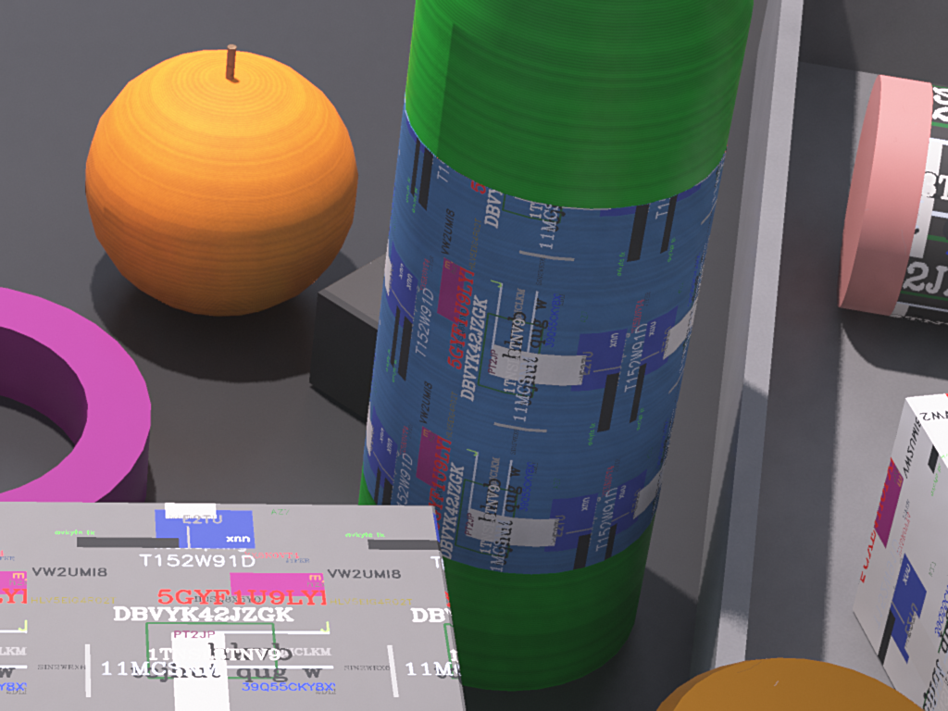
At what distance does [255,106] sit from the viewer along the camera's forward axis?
84.6 cm

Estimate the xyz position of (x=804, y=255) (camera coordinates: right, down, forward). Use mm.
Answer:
(101, -31, 936)

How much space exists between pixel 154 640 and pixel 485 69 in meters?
0.146

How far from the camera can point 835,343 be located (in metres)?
0.901

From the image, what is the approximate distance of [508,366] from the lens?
0.712 metres

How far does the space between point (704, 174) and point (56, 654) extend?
18.2cm

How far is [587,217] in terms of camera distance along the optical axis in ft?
2.246

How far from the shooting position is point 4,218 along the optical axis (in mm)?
910

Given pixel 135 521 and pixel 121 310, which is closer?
pixel 135 521

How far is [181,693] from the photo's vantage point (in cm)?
66.6

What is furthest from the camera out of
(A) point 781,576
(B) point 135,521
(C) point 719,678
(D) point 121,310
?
(D) point 121,310

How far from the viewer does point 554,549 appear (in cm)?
74.7

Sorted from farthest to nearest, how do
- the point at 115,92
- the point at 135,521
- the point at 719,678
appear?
the point at 115,92
the point at 135,521
the point at 719,678

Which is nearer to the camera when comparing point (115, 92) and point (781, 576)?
point (781, 576)

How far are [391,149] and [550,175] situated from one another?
0.288 meters

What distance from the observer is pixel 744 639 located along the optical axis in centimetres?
68.8

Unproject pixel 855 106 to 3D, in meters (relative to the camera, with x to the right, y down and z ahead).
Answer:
(0.126, -0.082, 1.007)

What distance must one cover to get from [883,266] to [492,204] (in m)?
0.221

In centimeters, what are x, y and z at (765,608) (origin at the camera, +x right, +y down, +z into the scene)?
(7.7, 6.7, 80.6)

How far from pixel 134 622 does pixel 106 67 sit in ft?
1.109

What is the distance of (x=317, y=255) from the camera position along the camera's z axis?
2.817 feet

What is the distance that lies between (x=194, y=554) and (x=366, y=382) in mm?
152
